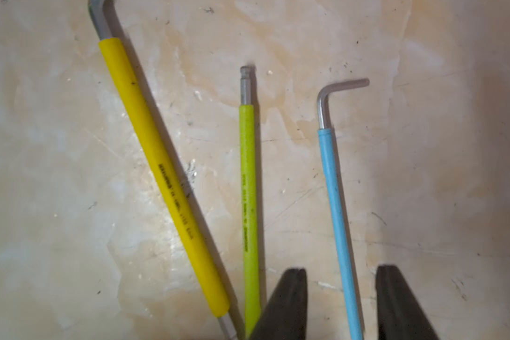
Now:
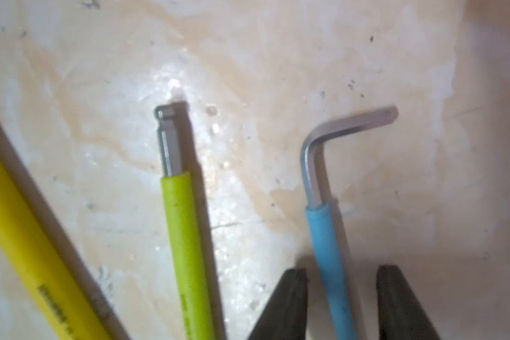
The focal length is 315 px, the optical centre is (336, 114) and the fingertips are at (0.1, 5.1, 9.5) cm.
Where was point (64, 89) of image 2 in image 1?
[185, 54]
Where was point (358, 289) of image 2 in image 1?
[343, 183]
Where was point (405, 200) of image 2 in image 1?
[372, 131]
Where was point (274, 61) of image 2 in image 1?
[305, 49]
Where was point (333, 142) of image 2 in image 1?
[333, 95]
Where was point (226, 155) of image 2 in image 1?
[274, 99]
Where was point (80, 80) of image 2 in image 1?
[195, 50]
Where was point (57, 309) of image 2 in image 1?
[167, 180]
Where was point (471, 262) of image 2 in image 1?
[407, 169]
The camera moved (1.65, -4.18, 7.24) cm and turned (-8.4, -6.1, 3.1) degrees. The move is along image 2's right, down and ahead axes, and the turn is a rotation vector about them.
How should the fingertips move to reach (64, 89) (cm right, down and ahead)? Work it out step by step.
In image 1: (185, 54)
Lens distortion: small
Without the rotation = (185, 54) rotated by (8.4, 6.1, -3.1) degrees = (216, 16)
Disparity in x = 216 - 64 = 152 px
Pixels from centre = 216 - 336 = -120 px
Depth = (focal length * move right - pixels from centre * move ahead) / disparity = (315 * 1.65 - (-120) * 7.24) / 152 = (519.75 - (-868.8)) / 152 = 1388.55 / 152 = 9.1 cm
Right of the camera = (x - centre x) * depth / focal length = (64 - 336) * 9.1 / 315 = -7.9 cm
Down from the camera = (y - centre y) * depth / focal length = (89 - 114) * 9.1 / 315 = -0.7 cm
Offset = (right, down, depth) - fingertips = (-7.9, -0.7, 9.1) - (0.1, 5.1, 9.5) = (-8.0, -5.8, -0.4) cm
Would the fingertips close on that exact spot? no
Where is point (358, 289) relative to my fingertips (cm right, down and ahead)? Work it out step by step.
In image 1: (343, 183)
Lens distortion: small
Without the rotation = (343, 183) rotated by (8.4, 6.1, -3.1) degrees = (379, 135)
Disparity in y = 135 - 289 = -154 px
Pixels from centre = 135 - 114 = 21 px
Depth = (focal length * move down - pixels from centre * move ahead) / disparity = (315 * (-4.18) - 21 * 7.24) / (-154) = (-1316.7 - 152.04) / (-154) = -1468.74 / (-154) = 9.5 cm
Right of the camera ~ 0.7 cm
Down from the camera ~ 5.0 cm
Offset = (right, down, depth) - fingertips = (0.7, 5.0, 9.5) - (0.1, 5.1, 9.5) = (0.6, -0.1, 0.0) cm
Would the fingertips close on that exact spot? yes
